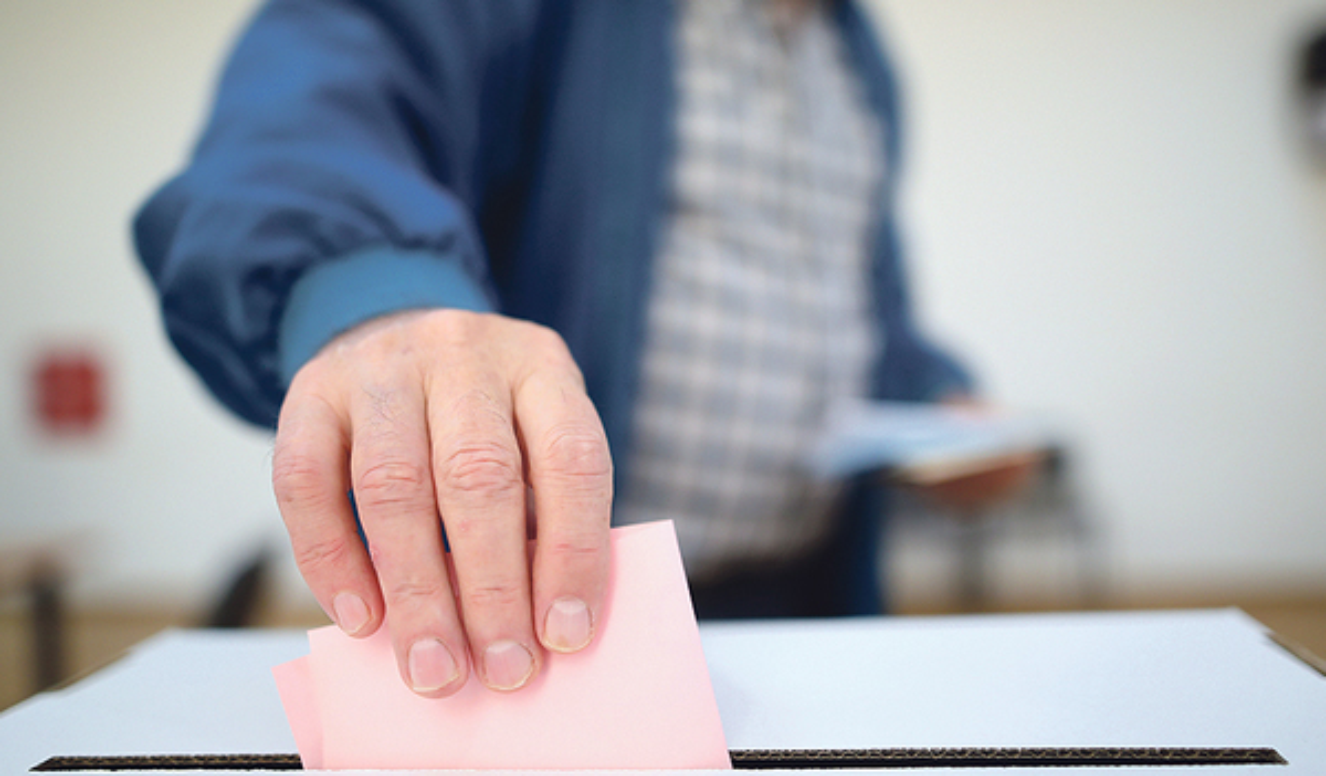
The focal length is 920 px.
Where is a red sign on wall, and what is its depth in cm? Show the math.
Pixel: (69, 392)
Edge pixels: (67, 350), (74, 434)
Span in the image = sqrt((74 - 67)^2 + (434 - 350)^2) = 84 px
Physical span: about 19.0 cm
Depth = focal length * physical span / span in the image = 920 * 19.0 / 84 = 208.1 cm
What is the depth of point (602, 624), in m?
0.270
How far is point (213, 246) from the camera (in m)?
0.318
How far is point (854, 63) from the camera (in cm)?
75.6
